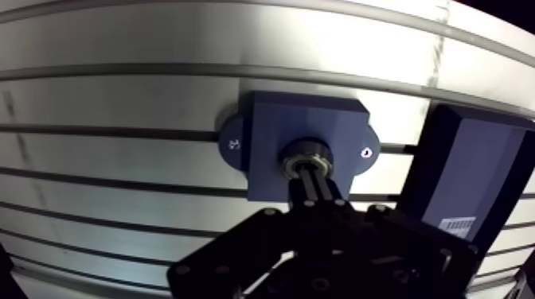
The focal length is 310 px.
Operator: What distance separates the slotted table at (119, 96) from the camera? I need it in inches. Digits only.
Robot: 8.0
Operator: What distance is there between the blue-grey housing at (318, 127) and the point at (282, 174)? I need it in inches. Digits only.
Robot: 1.6
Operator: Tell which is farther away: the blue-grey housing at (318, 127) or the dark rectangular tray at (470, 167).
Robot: dark rectangular tray
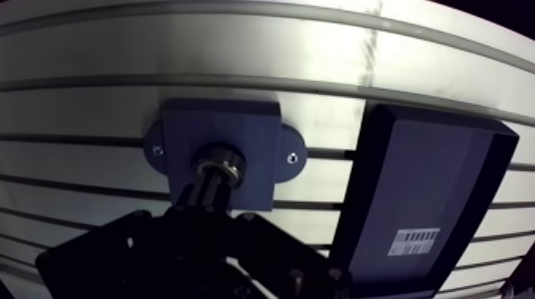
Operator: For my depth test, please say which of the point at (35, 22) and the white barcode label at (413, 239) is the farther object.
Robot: white barcode label at (413, 239)
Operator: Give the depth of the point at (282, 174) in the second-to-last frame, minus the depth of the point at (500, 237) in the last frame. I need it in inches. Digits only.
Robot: -3.2
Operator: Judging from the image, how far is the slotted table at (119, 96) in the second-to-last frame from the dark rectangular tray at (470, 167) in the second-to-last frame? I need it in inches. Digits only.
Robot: 11.8
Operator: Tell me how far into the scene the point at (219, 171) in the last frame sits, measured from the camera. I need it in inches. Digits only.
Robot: 7.2
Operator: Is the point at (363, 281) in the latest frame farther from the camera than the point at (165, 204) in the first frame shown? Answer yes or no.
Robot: yes
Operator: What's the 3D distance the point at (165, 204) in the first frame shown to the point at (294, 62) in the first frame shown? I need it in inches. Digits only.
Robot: 6.2
